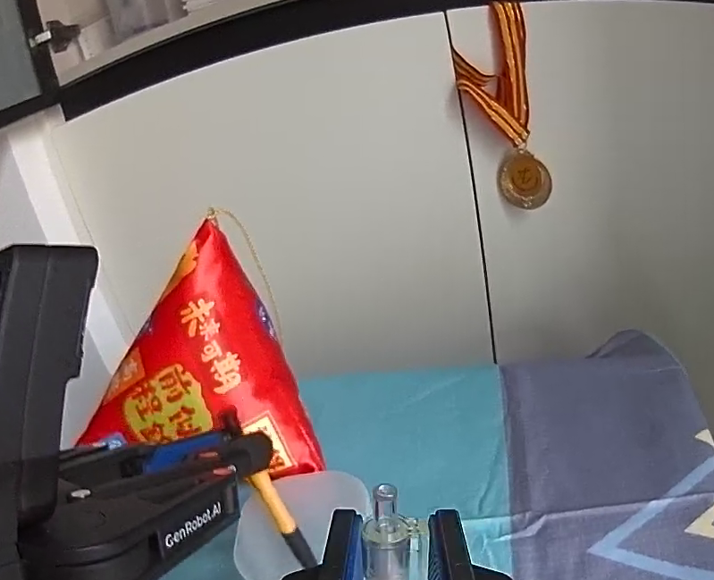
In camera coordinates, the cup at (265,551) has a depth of 23.9 centimeters.
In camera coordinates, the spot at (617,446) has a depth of 35.5 centimeters.
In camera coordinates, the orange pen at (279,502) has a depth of 23.3 centimeters.
